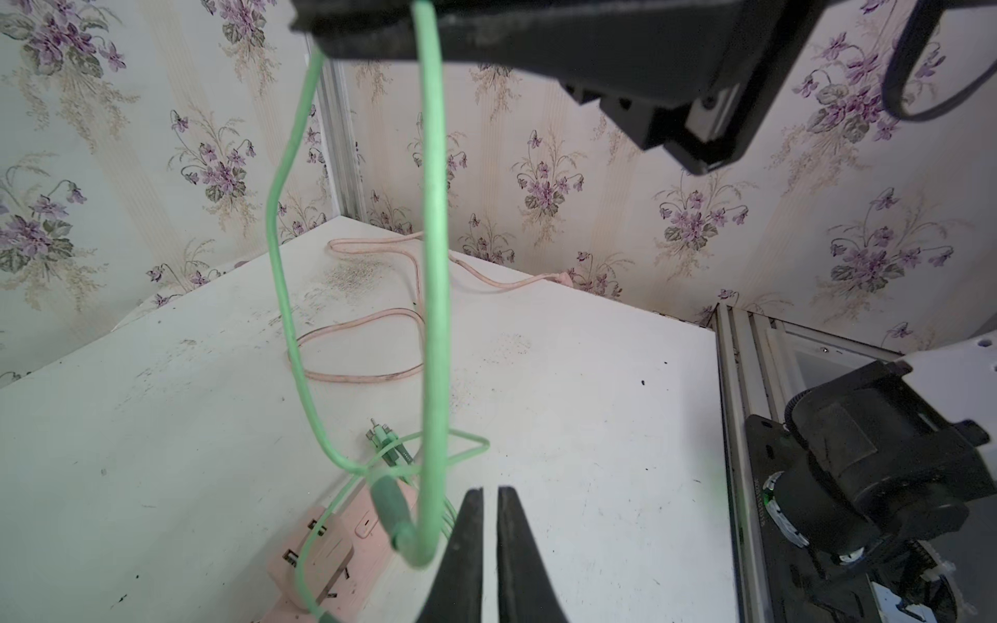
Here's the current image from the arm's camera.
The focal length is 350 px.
Operator: How far to the left or right of where the gripper is pointing is the pink power strip? Use a full sentence.
Robot: I need to move sideways to line up with the pink power strip, and the move is 9.4 centimetres to the left.
Operator: how far is the pink power strip off the gripper line vertically in the hand cam
Use a full sentence.
Robot: In the gripper frame, the vertical correction needed to align with the pink power strip is 17.6 centimetres down.
Operator: What is the remaining forward travel for the fingers to reach the pink power strip? Use a full sentence.
Robot: Ignoring sideways offset, the pink power strip is ahead of the fingertips along the gripper's pointing direction by 7.1 centimetres.
